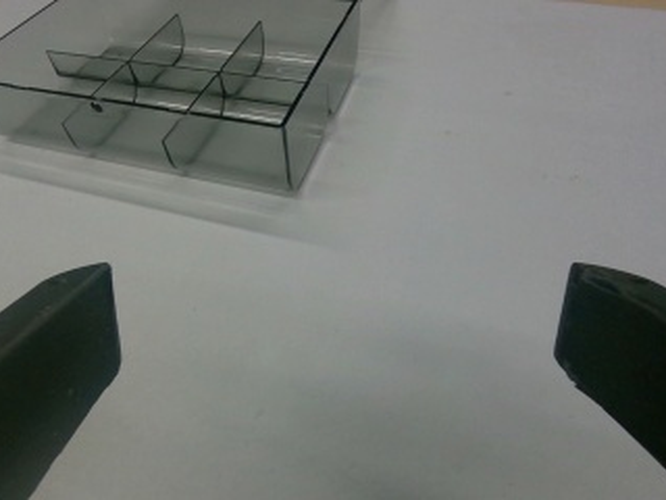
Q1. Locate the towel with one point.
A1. No towel in view, so I can't say.

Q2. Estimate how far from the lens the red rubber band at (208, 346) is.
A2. I don't see the red rubber band anywhere in the frame.

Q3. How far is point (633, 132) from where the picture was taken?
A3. I'd say 241 millimeters.

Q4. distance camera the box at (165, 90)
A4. The camera is 260 millimeters from the box at (165, 90).

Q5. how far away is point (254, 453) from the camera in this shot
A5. Depth: 142 millimeters.

